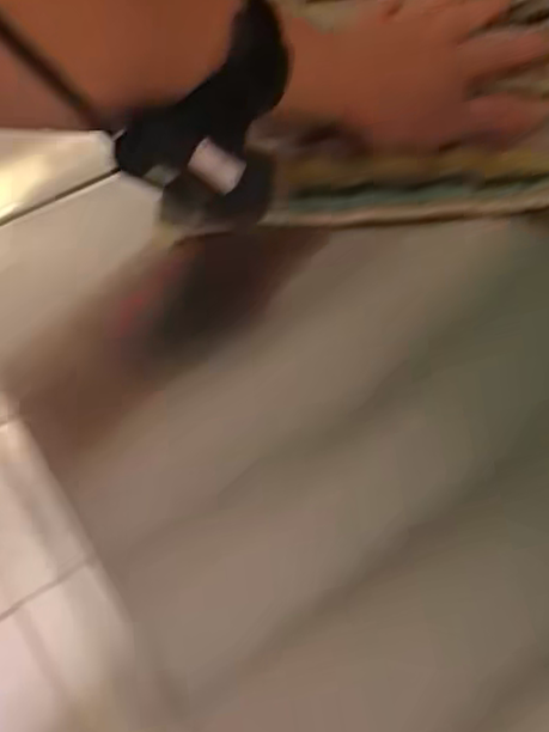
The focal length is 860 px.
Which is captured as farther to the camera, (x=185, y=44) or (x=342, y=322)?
(x=342, y=322)

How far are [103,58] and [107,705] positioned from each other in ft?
3.745

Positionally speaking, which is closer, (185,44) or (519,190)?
(185,44)

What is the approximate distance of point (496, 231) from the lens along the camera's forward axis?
830 mm

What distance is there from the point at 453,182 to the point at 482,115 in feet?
0.199

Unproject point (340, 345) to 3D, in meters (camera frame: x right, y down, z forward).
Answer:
(0.071, -0.025, 0.928)

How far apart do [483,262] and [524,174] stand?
39.6 centimetres

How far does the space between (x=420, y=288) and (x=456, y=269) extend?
0.141 ft

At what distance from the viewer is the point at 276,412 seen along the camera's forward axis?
94.9cm

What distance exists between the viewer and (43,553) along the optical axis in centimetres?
143.8

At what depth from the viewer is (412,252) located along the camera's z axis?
87.8 cm

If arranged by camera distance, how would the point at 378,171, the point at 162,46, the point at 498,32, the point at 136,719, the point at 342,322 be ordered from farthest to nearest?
the point at 136,719, the point at 342,322, the point at 498,32, the point at 378,171, the point at 162,46

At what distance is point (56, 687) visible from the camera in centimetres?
134.5

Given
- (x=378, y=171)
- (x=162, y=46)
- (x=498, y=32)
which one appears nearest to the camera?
(x=162, y=46)

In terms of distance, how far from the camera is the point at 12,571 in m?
1.431

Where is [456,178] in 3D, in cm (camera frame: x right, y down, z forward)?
(9.9, -10.2, 46.0)

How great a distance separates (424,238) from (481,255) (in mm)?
60

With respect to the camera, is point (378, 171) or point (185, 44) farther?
point (378, 171)

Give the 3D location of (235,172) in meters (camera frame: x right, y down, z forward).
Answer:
(-0.017, -0.085, 0.369)

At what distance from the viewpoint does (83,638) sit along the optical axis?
137.2 centimetres

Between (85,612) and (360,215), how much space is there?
1.097 metres

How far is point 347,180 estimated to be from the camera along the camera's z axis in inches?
17.97

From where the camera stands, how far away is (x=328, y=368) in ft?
3.050
